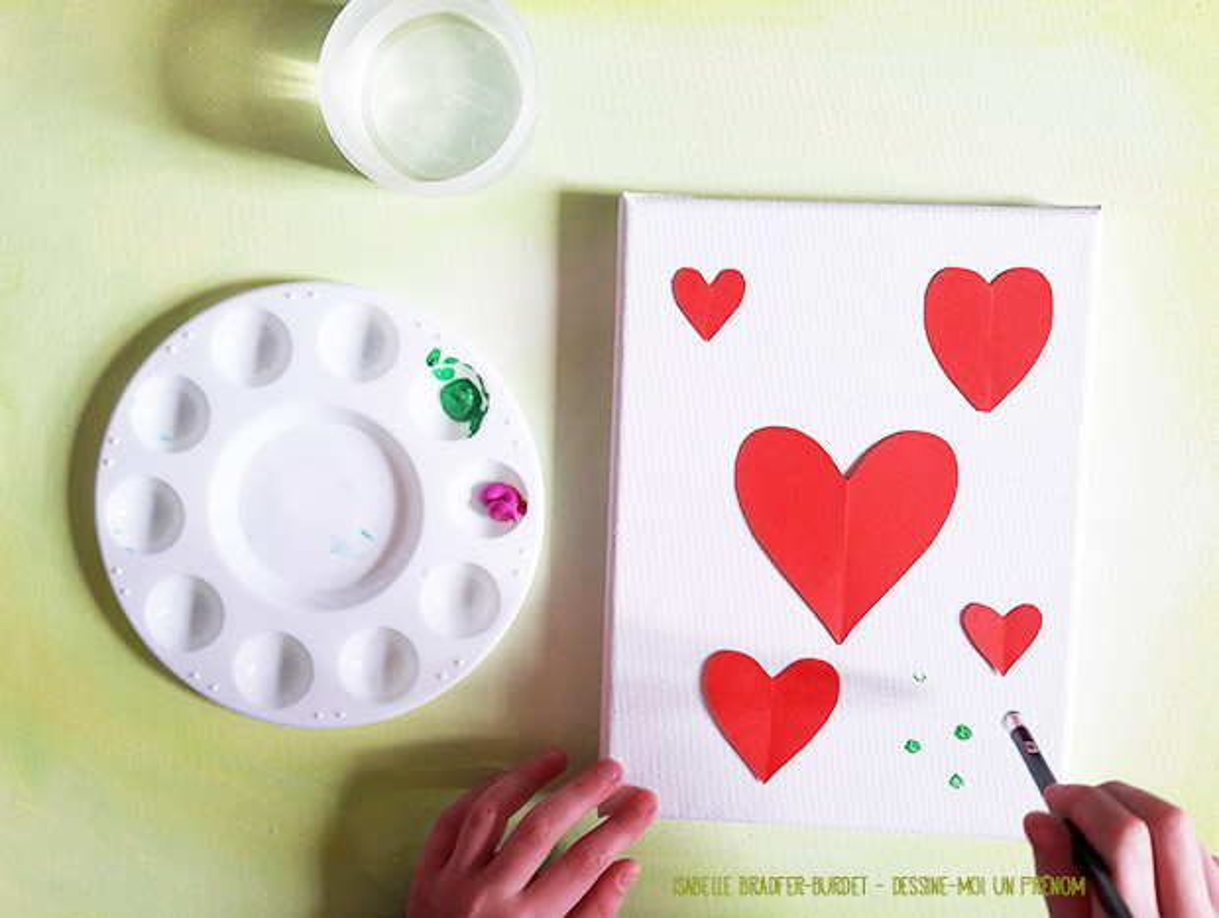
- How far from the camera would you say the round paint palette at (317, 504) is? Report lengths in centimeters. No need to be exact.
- Depth: 56 cm.
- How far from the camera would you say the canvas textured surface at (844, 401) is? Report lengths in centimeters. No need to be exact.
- Depth: 55 cm.
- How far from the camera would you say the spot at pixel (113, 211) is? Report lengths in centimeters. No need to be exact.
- Depth: 56 cm.
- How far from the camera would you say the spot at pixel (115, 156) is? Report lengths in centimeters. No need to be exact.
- Depth: 56 cm.
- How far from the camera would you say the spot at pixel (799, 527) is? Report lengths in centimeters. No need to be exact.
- Depth: 55 cm.
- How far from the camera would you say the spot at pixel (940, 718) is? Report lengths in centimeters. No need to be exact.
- Depth: 55 cm.
